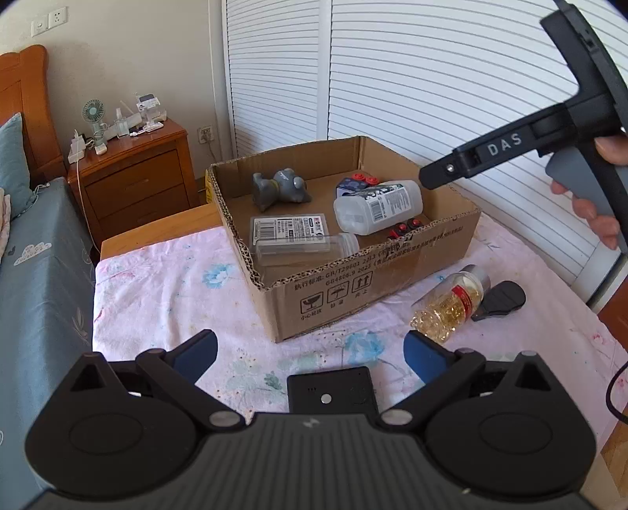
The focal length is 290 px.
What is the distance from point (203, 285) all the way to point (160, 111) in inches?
44.96

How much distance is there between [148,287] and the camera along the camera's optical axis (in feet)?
0.973

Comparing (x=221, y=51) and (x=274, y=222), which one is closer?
(x=274, y=222)

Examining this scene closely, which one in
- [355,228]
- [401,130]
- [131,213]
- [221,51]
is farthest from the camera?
[221,51]

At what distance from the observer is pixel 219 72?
1.151 meters

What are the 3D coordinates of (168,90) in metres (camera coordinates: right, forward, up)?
(-0.666, 1.068, 0.806)

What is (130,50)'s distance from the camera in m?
0.823

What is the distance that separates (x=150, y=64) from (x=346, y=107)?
38.16 inches

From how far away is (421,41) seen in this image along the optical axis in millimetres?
434

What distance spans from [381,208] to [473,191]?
36.4 centimetres

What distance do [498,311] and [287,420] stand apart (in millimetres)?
285

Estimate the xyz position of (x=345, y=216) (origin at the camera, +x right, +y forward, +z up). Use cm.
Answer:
(3.7, 31.2, 5.1)

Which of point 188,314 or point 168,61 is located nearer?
point 188,314

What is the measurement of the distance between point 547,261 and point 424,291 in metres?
0.375

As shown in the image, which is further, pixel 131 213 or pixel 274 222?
pixel 131 213

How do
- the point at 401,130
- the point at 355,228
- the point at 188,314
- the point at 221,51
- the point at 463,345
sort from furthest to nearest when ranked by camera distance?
the point at 221,51, the point at 401,130, the point at 355,228, the point at 188,314, the point at 463,345

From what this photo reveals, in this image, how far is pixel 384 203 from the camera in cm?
29.1

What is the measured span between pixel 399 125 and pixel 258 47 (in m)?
0.704

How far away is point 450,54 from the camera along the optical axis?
1.330ft

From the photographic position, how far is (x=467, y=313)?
0.234 metres

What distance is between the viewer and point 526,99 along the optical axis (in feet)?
1.113

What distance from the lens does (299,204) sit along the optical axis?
38.7cm

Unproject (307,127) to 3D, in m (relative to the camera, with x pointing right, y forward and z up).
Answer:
(-0.014, 0.884, 0.445)
